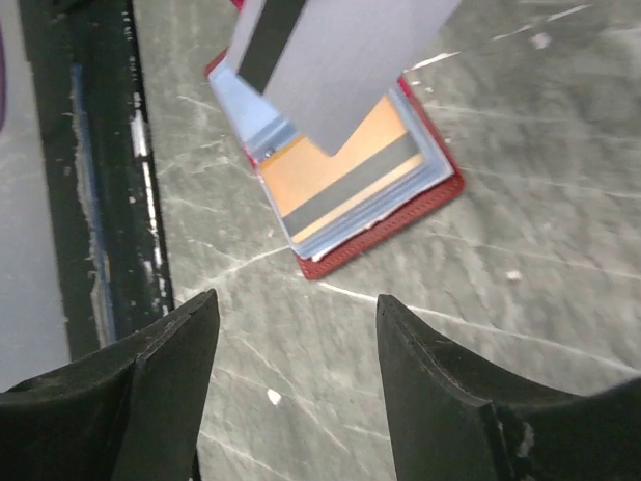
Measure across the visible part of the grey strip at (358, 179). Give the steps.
Actual span: about 8.5 cm
Edges: (287, 228), (414, 141)
Span in the image = sqrt((414 - 287)^2 + (228 - 141)^2) = 154 px
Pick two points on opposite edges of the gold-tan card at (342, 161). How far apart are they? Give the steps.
Actual span: about 8.5 cm
Edges: (275, 204), (402, 124)
Span in the image = sqrt((402 - 275)^2 + (204 - 124)^2) = 150 px
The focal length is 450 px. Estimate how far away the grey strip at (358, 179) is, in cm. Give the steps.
Distance from the camera = focal length * actual span / span in the image = 450 * 8.5 / 154 = 24.8 cm
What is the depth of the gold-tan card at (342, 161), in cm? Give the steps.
Distance from the camera = focal length * actual span / span in the image = 450 * 8.5 / 150 = 25.5 cm
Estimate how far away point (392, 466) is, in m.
0.250
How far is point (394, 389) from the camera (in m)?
0.112
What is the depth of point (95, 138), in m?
0.356
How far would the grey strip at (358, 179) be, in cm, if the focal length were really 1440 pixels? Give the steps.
Distance from the camera = focal length * actual span / span in the image = 1440 * 8.5 / 154 = 79.5 cm
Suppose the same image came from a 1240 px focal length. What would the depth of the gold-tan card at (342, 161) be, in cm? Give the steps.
Distance from the camera = focal length * actual span / span in the image = 1240 * 8.5 / 150 = 70.3 cm
